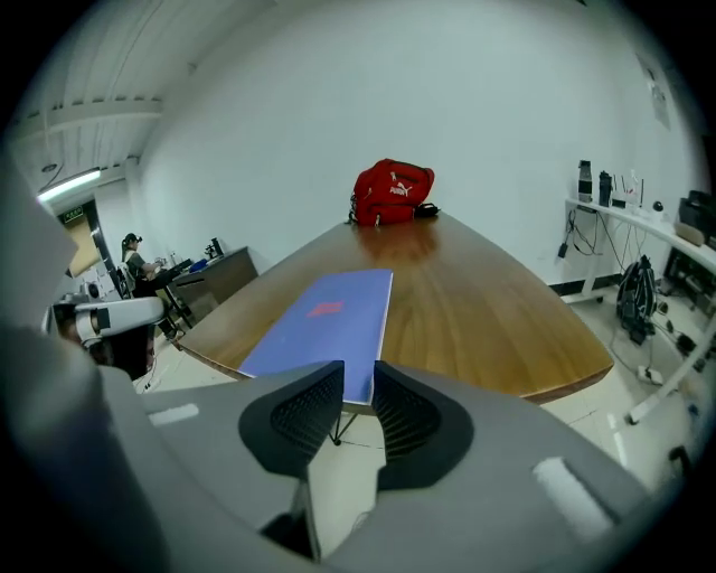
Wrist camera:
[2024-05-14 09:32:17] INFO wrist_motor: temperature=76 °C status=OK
Q1. the depth at the spot at pixel (292, 170)?
A1. around 0.902m

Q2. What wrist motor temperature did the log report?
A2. The log reported 76 °C.

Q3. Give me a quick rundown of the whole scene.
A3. A gripper is in front of a wooden table with a flat blue item near its edge and a red Puma bag at the far end. A person sits at a desk on the left, and a white table with assorted gear stands on the right. The walls are plain and white.

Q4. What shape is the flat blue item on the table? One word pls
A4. Rectangular

Q5. Please determine how far apart the spot at pixel (405, 309) and the spot at pixel (228, 190) are.
A5. around 1.592m

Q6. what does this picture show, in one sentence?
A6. It's a fisheye view from a gripper facing a wooden table in a white-walled room, with a blue flat item and a red bag on the table.

Q7. how far away is the spot at pixel (205, 275) from the spot at pixel (292, 170)
A7. around 0.941m

Q8. Kindly provide the distance between the spot at pixel (246, 254) and the notebook @ (326, 318).
A8. around 1.486m

